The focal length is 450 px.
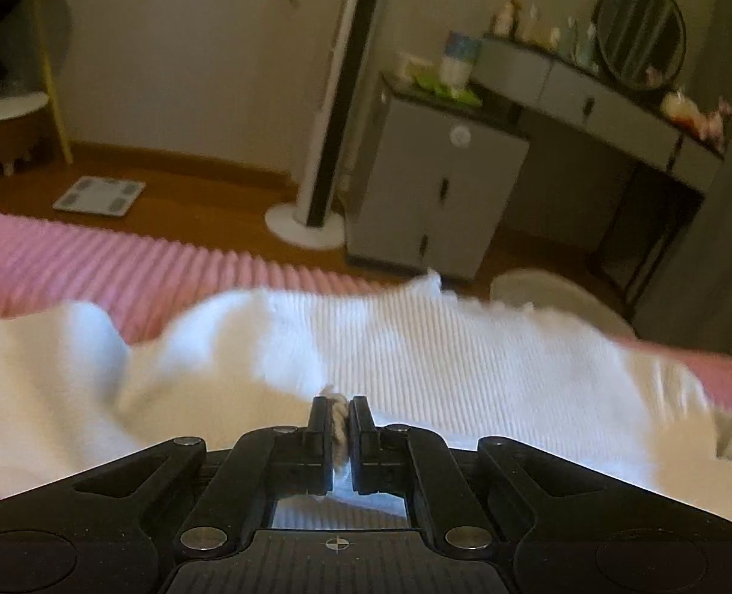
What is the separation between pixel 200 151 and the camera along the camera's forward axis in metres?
1.529

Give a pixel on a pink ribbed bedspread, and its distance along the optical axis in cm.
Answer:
(34,257), 26.3 cm

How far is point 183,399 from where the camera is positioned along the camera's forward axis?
193mm

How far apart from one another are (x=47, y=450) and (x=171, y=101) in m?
1.576

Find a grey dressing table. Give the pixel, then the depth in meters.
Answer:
(599, 101), 1.041 meters

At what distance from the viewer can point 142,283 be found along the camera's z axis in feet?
0.926

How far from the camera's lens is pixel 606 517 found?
0.060 meters

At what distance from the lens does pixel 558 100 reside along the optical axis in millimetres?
1049

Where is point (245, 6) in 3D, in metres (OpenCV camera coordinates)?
(-0.386, -0.975, 1.236)

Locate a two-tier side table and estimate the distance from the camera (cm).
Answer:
(3, 108), 106.0 cm

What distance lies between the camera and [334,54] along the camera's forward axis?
1.125m

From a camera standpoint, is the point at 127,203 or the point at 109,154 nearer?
the point at 127,203

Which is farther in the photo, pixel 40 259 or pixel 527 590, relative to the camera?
pixel 40 259

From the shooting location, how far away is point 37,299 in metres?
0.235

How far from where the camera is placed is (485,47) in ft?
3.920

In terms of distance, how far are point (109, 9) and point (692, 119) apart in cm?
211.6

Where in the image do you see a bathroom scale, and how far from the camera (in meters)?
(100,194), 1.280 meters

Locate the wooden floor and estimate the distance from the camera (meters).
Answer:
(190, 185), 1.491 meters

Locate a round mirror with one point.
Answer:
(641, 32)

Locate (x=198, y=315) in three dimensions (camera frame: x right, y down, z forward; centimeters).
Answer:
(-9.2, 1.0, 23.4)

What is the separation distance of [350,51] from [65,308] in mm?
1173

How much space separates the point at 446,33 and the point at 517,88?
0.372 m

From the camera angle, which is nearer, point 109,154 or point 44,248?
point 44,248
